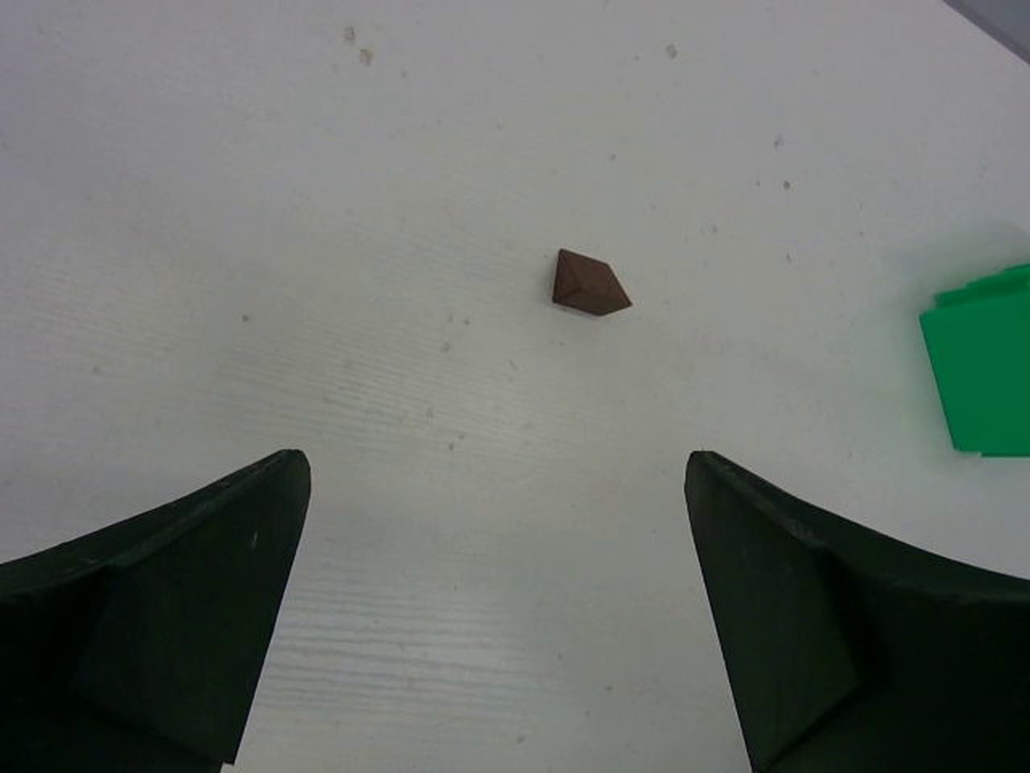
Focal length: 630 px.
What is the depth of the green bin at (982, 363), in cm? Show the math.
True size ≈ 11.8 cm
Opposite edges: (975, 281), (975, 453)
Size in the image = 453 - 281 = 172 px
Distance from the camera = focal length * true size / size in the image = 630 * 11.8 / 172 = 43.2 cm
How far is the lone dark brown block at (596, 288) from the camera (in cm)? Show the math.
True size ≈ 3.8 cm
Opposite edges: (556, 275), (628, 298)
Size in the image = sqrt((628 - 556)^2 + (298 - 275)^2) = 76 px
Distance from the camera = focal length * true size / size in the image = 630 * 3.8 / 76 = 31.5 cm
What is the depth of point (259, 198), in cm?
25.7
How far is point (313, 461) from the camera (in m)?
0.257
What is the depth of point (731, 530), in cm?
11.6
